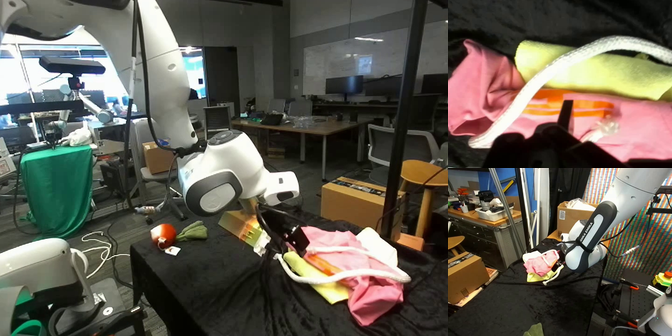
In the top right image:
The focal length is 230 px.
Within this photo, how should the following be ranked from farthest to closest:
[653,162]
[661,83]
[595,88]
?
[595,88] → [661,83] → [653,162]

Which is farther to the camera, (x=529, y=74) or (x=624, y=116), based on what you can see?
(x=529, y=74)

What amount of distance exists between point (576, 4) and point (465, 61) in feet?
0.418

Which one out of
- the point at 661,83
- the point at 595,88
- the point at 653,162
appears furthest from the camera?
the point at 595,88

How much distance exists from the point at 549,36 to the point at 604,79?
7.5 cm

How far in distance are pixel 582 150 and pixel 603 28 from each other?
0.161 m

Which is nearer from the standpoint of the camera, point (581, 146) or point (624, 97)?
point (581, 146)

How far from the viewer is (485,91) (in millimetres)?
244

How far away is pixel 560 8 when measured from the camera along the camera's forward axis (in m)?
0.220

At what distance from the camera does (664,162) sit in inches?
3.61

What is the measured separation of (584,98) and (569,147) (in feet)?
0.476

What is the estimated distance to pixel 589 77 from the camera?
238 millimetres

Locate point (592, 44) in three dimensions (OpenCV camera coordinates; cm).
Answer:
(3.3, -4.0, 22.5)

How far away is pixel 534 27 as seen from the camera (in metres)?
0.244

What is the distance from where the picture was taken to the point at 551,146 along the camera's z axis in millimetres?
107

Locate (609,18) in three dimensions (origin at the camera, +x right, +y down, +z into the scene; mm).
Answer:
(48, -64, 217)

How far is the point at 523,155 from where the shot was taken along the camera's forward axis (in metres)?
0.109

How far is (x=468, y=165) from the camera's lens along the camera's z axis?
55.3 centimetres

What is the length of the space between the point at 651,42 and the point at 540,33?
0.118 metres

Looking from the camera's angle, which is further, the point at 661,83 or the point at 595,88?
the point at 595,88

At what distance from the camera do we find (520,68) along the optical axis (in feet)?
0.852

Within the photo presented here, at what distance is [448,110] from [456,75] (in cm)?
3.6

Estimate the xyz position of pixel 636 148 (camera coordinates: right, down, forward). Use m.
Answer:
(0.086, 0.072, 0.250)
